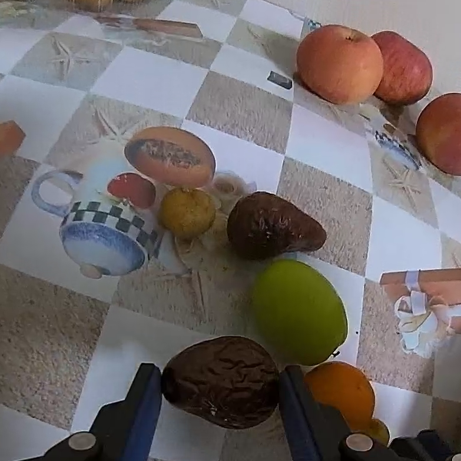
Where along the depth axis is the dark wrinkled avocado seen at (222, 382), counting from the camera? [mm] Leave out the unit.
118

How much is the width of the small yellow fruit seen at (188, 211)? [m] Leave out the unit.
0.027

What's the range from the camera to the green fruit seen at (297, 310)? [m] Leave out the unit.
0.150

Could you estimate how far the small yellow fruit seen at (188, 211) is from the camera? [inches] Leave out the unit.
6.6

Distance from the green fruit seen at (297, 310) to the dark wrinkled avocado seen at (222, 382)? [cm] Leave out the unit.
5.0

